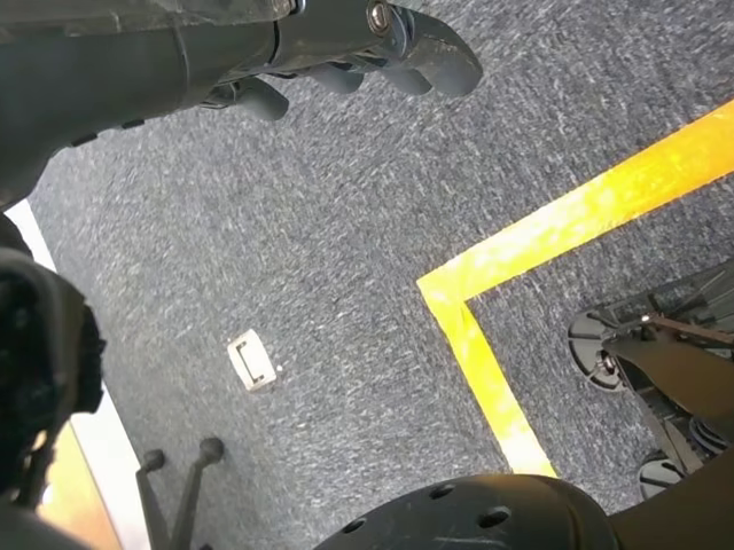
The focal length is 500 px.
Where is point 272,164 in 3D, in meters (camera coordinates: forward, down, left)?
(0.439, -0.099, 0.084)

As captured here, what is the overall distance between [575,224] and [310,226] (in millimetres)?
212

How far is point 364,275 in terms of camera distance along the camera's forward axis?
1.285 feet

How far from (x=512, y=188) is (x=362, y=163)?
0.120m

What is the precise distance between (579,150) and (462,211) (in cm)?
8.2

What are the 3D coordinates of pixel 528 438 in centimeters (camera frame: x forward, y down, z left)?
(32.5, 10.8, -10.6)

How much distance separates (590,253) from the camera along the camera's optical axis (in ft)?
0.970

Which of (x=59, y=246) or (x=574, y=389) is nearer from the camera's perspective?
(x=574, y=389)

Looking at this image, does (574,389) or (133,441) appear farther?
(133,441)

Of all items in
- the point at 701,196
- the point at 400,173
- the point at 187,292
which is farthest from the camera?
the point at 187,292

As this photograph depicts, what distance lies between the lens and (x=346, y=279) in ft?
1.318

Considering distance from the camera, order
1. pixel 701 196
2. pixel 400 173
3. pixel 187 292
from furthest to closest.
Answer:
pixel 187 292, pixel 400 173, pixel 701 196

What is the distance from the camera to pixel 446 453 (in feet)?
1.181

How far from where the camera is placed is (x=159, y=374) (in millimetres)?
566

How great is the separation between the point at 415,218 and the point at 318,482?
0.250 m

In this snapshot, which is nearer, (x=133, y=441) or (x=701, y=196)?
(x=701, y=196)

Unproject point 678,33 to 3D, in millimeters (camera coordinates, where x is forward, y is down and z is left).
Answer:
(264, -129, -166)

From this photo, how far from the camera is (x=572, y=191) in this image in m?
0.299

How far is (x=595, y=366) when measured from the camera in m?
0.294

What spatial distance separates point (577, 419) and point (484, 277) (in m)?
0.106

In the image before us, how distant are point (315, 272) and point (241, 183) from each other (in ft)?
0.398

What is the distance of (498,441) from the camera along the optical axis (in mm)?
337

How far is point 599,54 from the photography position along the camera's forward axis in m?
0.286
